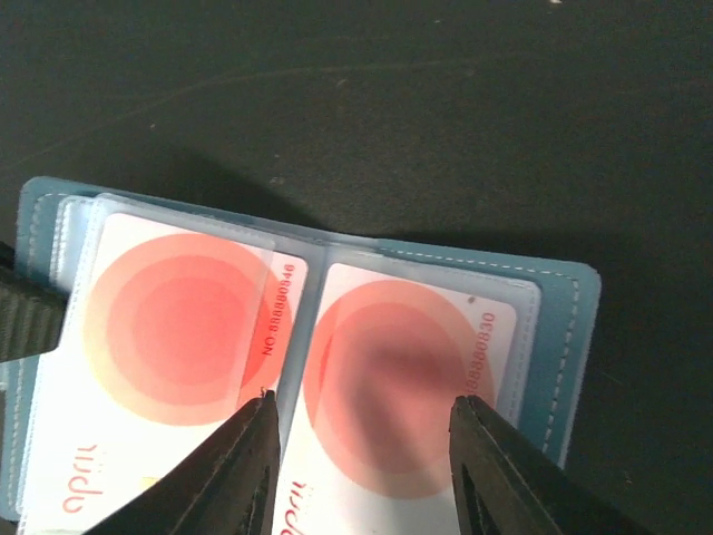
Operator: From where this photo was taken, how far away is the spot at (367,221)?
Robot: 5.4 inches
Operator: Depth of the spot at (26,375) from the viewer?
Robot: 4.6 inches
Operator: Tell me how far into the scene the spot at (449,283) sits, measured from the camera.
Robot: 4.4 inches
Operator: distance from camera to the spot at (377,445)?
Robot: 4.5 inches
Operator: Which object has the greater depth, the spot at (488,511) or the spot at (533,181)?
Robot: The spot at (533,181)
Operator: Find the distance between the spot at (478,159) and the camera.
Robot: 5.1 inches
